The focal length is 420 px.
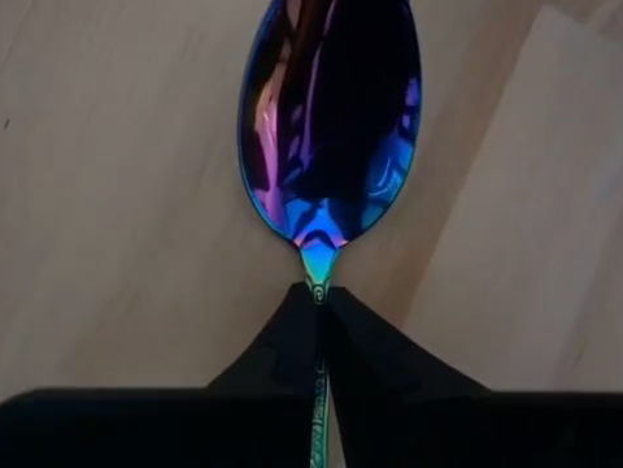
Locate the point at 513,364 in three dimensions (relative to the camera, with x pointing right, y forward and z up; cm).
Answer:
(5.1, 10.8, -3.3)

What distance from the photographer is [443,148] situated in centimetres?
10.4

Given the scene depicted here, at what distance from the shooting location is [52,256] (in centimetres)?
9.3

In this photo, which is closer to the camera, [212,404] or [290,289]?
[212,404]

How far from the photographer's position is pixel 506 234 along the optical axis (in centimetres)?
10.7

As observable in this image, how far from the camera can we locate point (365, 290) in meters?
0.103

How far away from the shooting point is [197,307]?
9.8 cm

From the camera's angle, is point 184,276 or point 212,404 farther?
point 184,276

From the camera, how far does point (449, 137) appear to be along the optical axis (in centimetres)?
10.4

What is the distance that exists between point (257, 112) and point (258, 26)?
0.020m

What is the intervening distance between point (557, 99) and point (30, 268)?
13.3 cm

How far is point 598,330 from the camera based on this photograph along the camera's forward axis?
111 millimetres

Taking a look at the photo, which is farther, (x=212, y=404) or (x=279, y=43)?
(x=279, y=43)

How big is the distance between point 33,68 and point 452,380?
10.7cm

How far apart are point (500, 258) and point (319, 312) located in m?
0.048

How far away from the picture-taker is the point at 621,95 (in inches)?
4.29

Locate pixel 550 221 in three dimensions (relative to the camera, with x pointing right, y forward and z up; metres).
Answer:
(0.060, 0.108, 0.003)
